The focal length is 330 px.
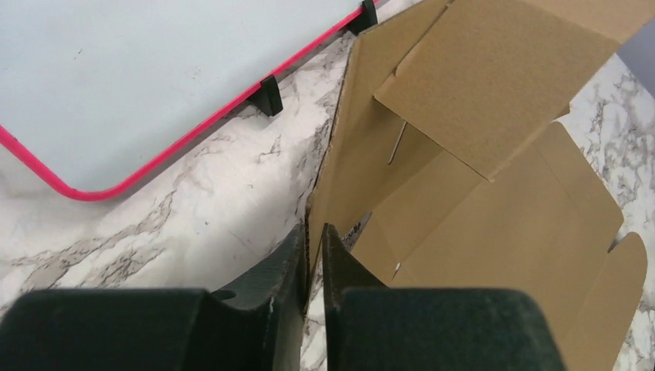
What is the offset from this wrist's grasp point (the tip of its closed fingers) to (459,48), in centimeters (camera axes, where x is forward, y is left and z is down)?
(-2.4, -5.6, -7.2)

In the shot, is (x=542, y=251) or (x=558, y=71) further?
(x=542, y=251)

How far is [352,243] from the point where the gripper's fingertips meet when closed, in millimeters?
133

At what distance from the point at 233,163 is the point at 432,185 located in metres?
0.18

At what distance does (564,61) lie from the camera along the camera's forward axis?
11.1 cm

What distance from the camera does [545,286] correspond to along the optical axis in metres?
0.35

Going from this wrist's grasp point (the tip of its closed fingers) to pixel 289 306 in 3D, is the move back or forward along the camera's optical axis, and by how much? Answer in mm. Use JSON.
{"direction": "back", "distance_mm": 72}

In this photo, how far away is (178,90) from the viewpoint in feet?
0.70

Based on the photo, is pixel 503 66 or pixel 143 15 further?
pixel 143 15

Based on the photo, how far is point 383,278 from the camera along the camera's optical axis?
279 millimetres

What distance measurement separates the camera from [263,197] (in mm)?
264

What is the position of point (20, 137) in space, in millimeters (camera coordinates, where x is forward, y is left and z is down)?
(160, 150, -25)

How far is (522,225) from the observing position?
36.3 cm

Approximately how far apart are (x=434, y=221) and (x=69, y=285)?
0.922 ft

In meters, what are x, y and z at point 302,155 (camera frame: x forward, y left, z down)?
(0.289, 0.024, -0.029)

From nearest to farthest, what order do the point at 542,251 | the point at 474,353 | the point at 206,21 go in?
the point at 474,353
the point at 206,21
the point at 542,251

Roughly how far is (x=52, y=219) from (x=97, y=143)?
63 millimetres

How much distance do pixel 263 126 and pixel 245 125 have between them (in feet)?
0.05

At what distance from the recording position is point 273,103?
0.26 m

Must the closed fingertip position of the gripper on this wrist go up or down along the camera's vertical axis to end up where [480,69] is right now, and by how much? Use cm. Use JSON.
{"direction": "up", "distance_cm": 6.3}

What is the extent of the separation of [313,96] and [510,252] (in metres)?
0.26

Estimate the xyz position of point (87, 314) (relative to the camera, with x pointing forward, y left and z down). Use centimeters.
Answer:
(3.3, 2.4, 1.2)

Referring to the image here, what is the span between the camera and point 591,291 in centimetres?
38.1

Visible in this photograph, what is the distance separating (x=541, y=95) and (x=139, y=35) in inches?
7.89

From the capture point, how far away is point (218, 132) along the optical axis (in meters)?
0.27

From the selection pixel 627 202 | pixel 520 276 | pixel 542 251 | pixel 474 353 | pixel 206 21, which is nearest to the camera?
pixel 474 353

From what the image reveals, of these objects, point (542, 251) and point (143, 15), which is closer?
point (143, 15)
